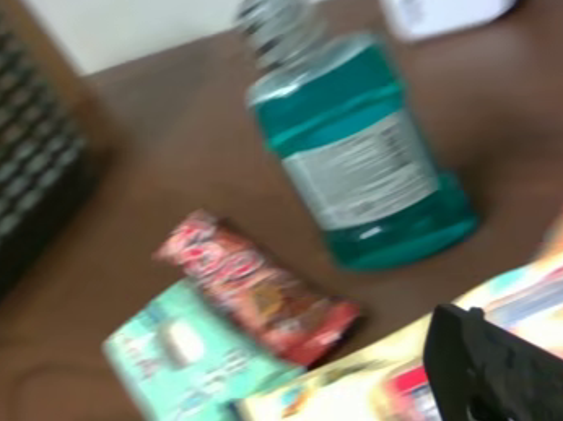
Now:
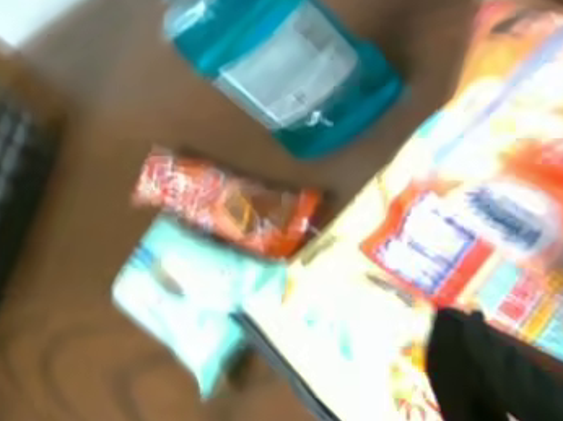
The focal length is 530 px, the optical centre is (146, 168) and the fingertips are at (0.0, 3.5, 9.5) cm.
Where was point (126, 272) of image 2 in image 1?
[130, 324]
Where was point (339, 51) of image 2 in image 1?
[421, 172]
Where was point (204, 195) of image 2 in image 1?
[234, 274]
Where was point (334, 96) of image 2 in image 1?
[402, 216]
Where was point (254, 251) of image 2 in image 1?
[271, 348]
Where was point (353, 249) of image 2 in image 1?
[385, 384]
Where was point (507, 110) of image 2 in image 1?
out of view
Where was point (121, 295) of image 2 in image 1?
[116, 345]
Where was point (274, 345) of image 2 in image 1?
out of view
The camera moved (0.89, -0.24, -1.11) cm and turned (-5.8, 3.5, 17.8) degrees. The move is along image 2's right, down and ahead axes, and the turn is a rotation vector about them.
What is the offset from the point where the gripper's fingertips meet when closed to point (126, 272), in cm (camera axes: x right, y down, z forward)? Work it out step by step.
Same point in image 1: (130, 324)
Lens distortion: small, but the point shifts too little to triangulate reliably
Estimated depth ≈ 35.2 cm
Right of the camera = (x - centre x) × depth / focal length = (126 - 146) × 35.2 / 530 = -1.3 cm
Down from the camera = (y - centre y) × depth / focal length = (272 - 168) × 35.2 / 530 = 6.9 cm
From the fingertips = (right, down, depth) - fingertips = (-1.3, 6.9, 35.2) - (0.0, 3.5, 9.5) = (-1.3, 3.4, 25.7) cm
If I closed now, would that point be between the fingertips? no
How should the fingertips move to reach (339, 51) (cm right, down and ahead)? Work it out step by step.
Same point in image 1: (421, 172)
Lens distortion: small
Corrected for the turn = (421, 172) rotated by (5.8, -3.5, -17.8) degrees = (365, 42)
Shift in x = 365 - 339 = 26 px
Pixels from centre = 365 - 146 = 219 px
Depth = (focal length × move right - pixels from centre × move ahead) / shift = (530 × 0.89 - 219 × (-1.11)) / 26 = (471.7 - (-243.09)) / 26 = 714.79 / 26 = 27.5 cm
Right of the camera = (x - centre x) × depth / focal length = (339 - 146) × 27.5 / 530 = 10.0 cm
Down from the camera = (y - centre y) × depth / focal length = (51 - 168) × 27.5 / 530 = -6.1 cm
From the fingertips = (right, down, depth) - fingertips = (10.0, -6.1, 27.5) - (0.0, 3.5, 9.5) = (10.0, -9.6, 18.0) cm
If I closed now, would that point be between the fingertips? no
